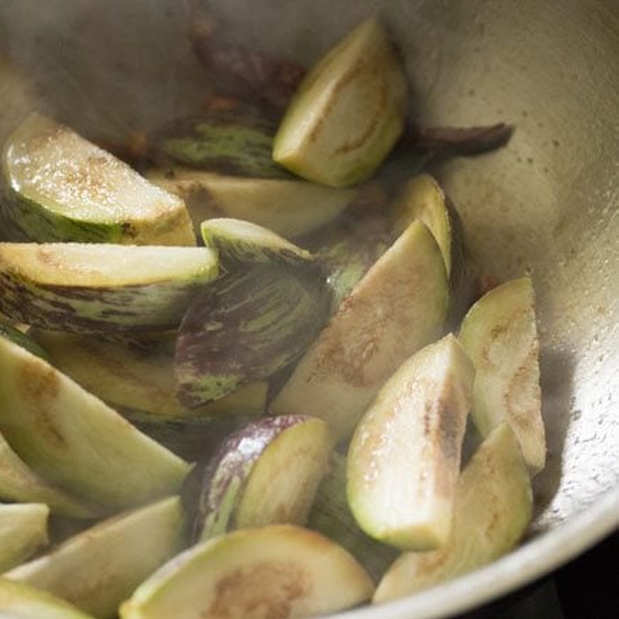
The width of the purple eggplant skin seen at (246,330) is 1.0 in.
Measured from the camera, the sliced vegetable seen at (93,283) is 13.9 in away.
